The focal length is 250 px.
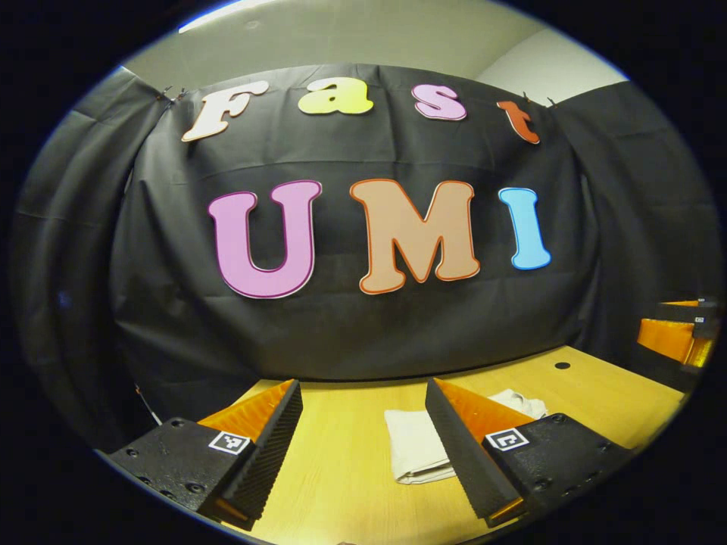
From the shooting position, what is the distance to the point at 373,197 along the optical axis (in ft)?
1.81

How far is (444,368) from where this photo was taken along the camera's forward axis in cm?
64.3

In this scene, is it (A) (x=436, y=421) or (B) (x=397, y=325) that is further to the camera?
(B) (x=397, y=325)

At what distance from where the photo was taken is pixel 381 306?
600 millimetres

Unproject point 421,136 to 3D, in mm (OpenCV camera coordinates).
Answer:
(157, -421, 551)

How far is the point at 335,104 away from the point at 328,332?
2.349 feet

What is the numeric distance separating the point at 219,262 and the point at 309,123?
1.601 feet

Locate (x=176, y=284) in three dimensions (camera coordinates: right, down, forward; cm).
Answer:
(-55.0, 3.6, 55.6)

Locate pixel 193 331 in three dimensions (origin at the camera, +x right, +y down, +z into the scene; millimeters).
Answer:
(-512, 198, 579)

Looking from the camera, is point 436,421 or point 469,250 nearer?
point 436,421

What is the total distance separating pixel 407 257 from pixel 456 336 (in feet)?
0.96

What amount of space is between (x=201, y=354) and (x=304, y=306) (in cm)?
40.9

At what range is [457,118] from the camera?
0.56m

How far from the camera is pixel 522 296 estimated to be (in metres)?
0.62

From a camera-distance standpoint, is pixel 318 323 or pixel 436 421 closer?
pixel 436 421

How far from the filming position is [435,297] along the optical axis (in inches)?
24.22

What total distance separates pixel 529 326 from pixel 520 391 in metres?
0.26

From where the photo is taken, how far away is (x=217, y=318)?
0.58m

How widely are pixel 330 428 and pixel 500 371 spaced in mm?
540

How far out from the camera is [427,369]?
25.24 inches

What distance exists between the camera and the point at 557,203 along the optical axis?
58.5 cm
